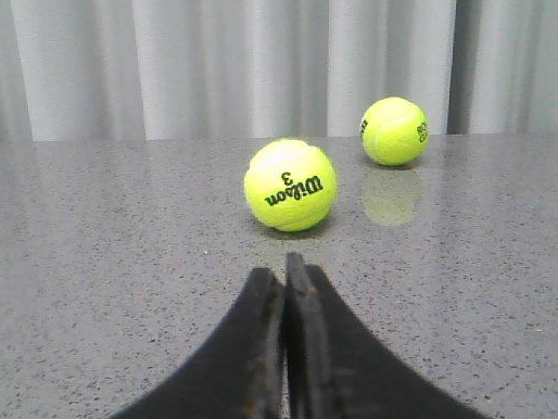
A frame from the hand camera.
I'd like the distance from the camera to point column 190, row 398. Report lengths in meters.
about 0.066 metres

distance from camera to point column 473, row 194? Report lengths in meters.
about 0.452 metres

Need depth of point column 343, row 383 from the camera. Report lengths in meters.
about 0.069 metres

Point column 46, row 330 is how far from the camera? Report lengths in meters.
about 0.287 metres

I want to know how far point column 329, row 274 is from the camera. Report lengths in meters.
about 0.333 metres

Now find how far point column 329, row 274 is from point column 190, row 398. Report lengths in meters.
about 0.271 metres

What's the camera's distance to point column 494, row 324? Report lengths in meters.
about 0.282 metres

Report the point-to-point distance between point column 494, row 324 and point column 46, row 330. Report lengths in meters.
about 0.233 metres

